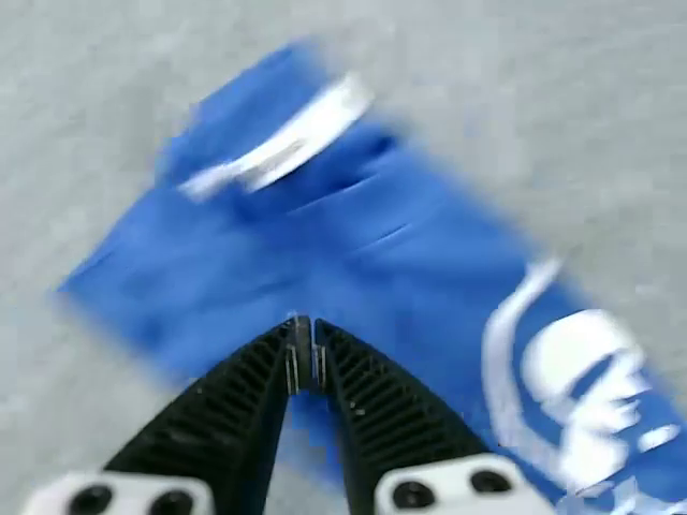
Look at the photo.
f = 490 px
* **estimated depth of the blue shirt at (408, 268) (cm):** 15.1
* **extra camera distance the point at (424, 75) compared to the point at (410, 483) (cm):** 9.7
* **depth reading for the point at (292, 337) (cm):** 12.5
